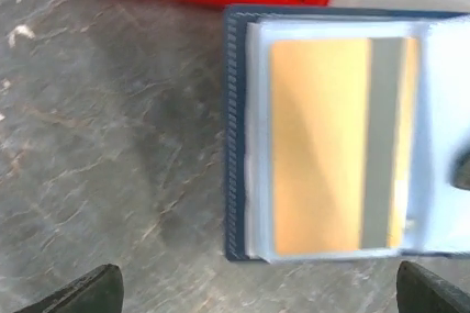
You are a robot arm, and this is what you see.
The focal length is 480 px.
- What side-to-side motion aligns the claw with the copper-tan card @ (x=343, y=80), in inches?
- 1.2 in right
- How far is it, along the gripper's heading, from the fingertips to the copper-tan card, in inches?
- 2.6 in
